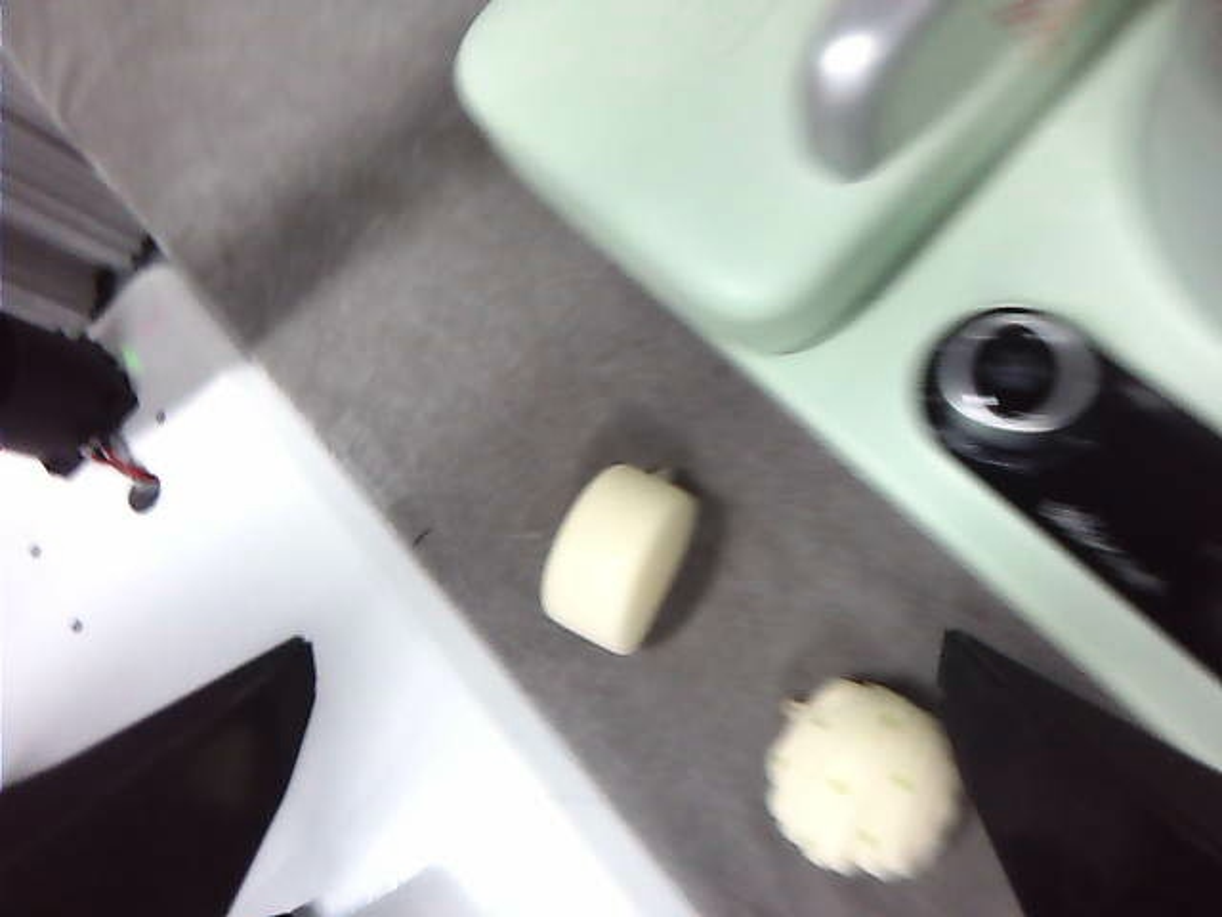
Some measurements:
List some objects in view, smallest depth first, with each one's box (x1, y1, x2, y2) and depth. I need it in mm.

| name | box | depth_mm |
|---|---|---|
| mint green toy stove | [458, 0, 1222, 768] | 239 |
| pale yellow bumpy ball | [768, 680, 960, 881] | 265 |
| pale yellow block | [540, 464, 699, 655] | 291 |
| white sink | [0, 266, 691, 917] | 336 |

